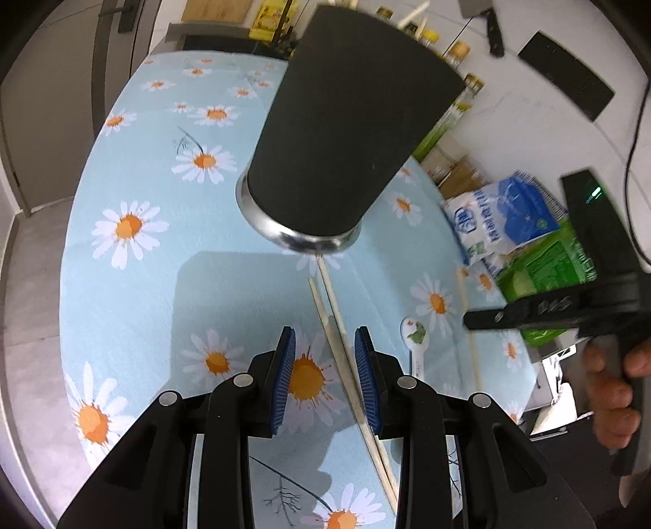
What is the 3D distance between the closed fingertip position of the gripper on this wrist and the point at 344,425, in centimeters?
6.3

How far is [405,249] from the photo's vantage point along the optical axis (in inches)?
9.93

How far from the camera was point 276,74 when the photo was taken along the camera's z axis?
408 mm

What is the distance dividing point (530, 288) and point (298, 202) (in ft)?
1.120

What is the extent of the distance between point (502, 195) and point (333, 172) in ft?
0.966

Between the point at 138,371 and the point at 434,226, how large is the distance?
0.339m

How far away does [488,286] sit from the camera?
0.301m

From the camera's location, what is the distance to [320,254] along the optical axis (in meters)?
0.199

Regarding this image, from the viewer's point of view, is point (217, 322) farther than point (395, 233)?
No

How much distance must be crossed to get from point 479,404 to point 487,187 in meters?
0.345

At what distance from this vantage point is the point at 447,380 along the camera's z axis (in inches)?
7.41

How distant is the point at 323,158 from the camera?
13.6 centimetres

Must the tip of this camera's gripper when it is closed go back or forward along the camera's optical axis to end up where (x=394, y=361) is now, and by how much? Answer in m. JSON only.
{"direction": "back", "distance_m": 0.037}

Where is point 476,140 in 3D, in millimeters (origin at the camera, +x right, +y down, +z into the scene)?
(265, -233, 345)

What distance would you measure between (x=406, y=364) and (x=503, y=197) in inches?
11.22

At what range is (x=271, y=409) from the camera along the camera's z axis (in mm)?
69

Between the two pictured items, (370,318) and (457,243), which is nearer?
(370,318)

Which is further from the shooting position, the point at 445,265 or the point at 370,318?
the point at 445,265

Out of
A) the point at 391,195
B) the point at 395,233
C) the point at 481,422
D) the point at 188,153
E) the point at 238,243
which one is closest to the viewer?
the point at 481,422

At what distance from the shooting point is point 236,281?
6.20 inches

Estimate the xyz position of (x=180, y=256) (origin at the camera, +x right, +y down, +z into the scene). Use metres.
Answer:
(-0.098, -0.011, 0.147)

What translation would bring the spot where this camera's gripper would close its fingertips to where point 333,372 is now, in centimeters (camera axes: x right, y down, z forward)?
(0.4, 2.9, 2.3)

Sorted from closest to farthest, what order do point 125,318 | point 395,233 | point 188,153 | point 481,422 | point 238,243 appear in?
point 481,422, point 125,318, point 238,243, point 188,153, point 395,233

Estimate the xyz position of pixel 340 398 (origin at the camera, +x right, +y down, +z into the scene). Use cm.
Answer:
(0.8, 8.0, 14.6)

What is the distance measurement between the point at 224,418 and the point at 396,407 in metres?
0.053

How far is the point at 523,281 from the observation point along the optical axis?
28.9 centimetres

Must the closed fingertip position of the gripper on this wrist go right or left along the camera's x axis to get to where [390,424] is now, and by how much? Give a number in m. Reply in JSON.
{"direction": "right", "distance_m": 0.019}
